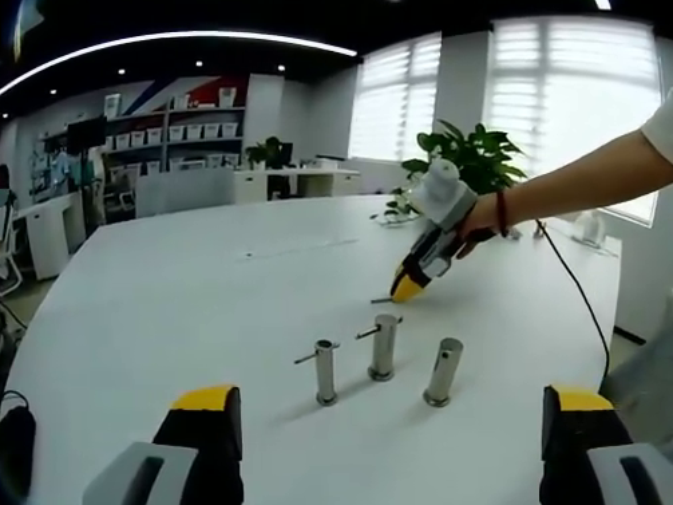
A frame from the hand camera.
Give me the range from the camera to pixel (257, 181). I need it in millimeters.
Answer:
around 2967 millimeters
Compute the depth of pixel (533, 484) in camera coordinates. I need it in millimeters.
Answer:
around 116 millimeters
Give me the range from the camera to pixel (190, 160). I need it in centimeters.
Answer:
around 462.0 centimeters
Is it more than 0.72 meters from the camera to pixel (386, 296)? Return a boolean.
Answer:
false
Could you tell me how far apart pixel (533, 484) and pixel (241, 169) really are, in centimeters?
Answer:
around 389.7 centimeters
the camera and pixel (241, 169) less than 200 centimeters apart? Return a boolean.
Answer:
false
